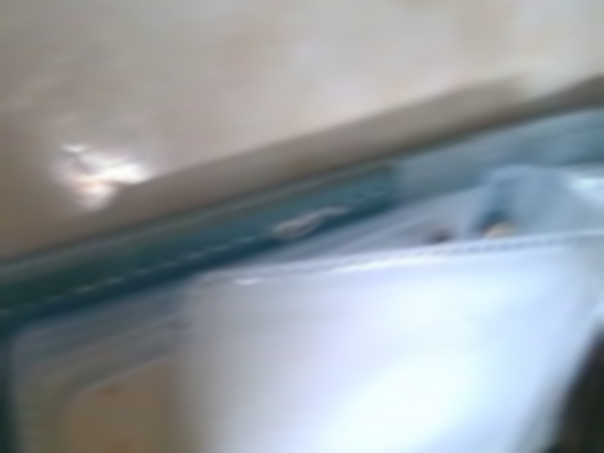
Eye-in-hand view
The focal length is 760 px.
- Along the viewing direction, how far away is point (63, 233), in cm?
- 6.7cm.
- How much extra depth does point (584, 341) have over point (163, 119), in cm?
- 4.5cm.
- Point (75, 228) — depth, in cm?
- Approximately 6.8cm.
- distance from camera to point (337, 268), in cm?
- Depth: 8.1cm.
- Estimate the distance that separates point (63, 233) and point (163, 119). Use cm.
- 1.4cm
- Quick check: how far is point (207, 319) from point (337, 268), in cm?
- Straight line: 1.6cm.
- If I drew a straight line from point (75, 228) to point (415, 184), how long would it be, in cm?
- Somewhere around 4.2cm.
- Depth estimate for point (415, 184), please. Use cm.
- It's 9.3cm away.
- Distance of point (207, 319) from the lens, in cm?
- The camera is 7.4cm from point (207, 319).
